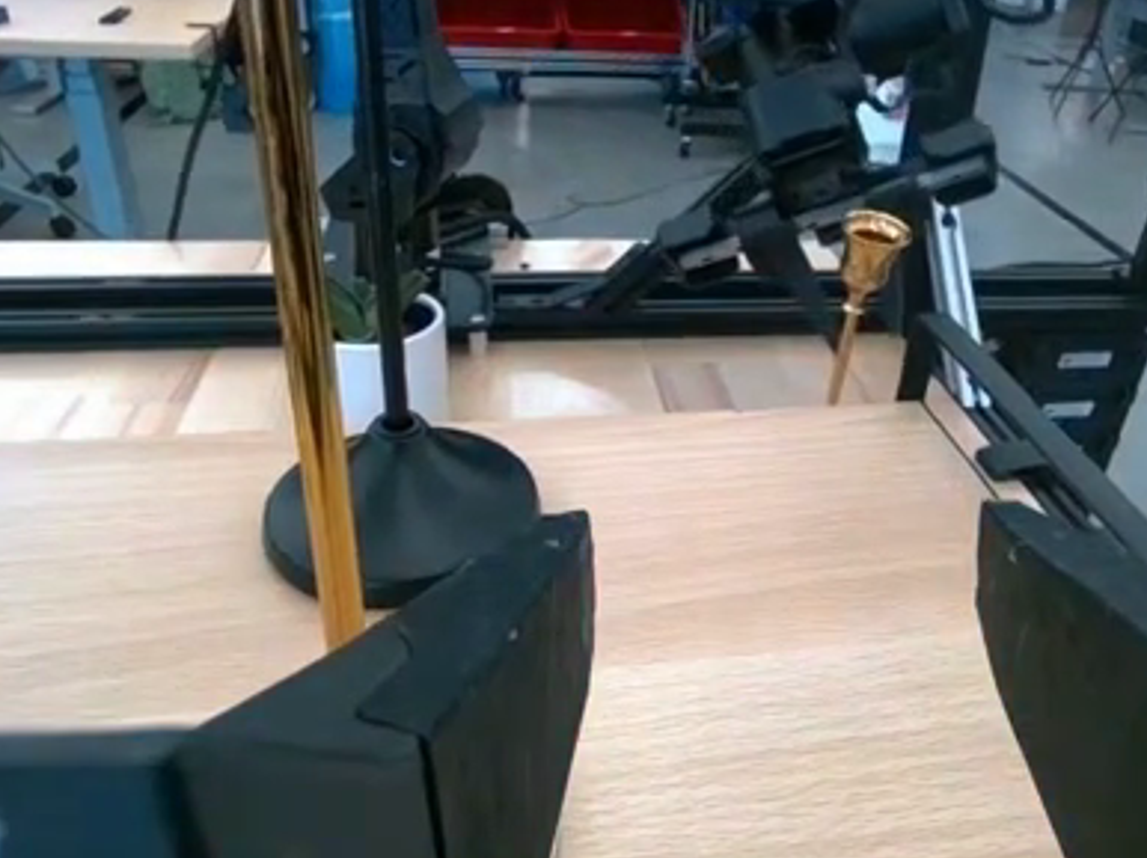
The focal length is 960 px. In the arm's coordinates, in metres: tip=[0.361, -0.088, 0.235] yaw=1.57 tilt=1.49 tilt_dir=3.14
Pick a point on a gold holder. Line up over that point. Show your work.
Gold holder: at (872, 230)
Where the gripper would land: below the image
Offset right in the image ≈ 0.078 m
Offset up in the image ≈ 0.391 m
Image right, in the arm's axes = (cos(yaw), sin(yaw)) = (cos(1.57), sin(1.57)) = (0.001, 1.000)
Image up, in the arm's axes = (-sin(yaw), cos(yaw)) = (-1.000, 0.001)
Move = offset right × image right + offset up × image up = 0.078 × (0.001, 1.000) + 0.391 × (-1.000, 0.001) = (-0.391, 0.078) m
New position = tip + move = (0.361, -0.088) + (-0.391, 0.078) = (-0.030, -0.010) m
Distance to move = √((-0.391)² + 0.078²) = 0.399 m
Lined up to begin with (within 0.02 m)? 0.399 ≥ 0.02, so no
